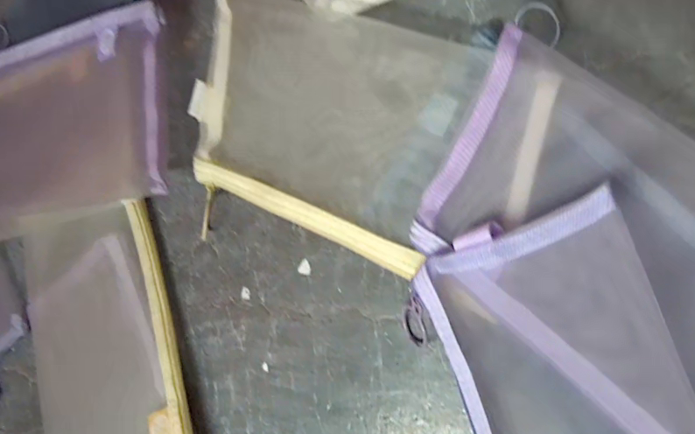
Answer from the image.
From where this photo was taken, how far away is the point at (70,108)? The picture puts the point at (70,108) at a depth of 464mm.
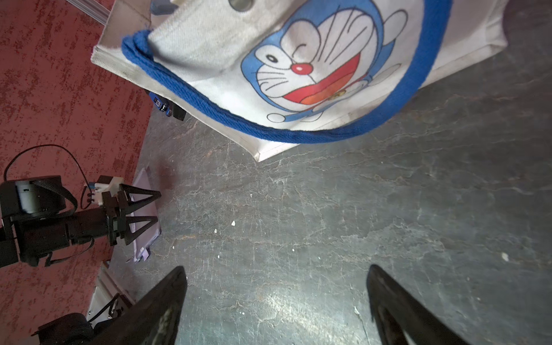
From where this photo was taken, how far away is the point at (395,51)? The picture puts the point at (395,51) at a depth of 169mm.
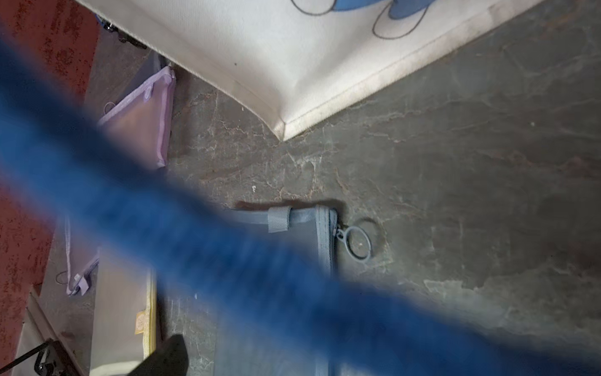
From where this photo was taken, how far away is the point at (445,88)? The picture puts the point at (445,88) at a depth of 171mm.
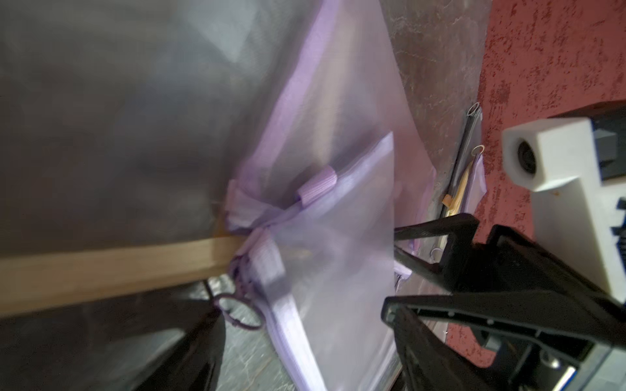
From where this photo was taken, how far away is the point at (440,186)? The picture puts the point at (440,186) at a depth of 335mm.
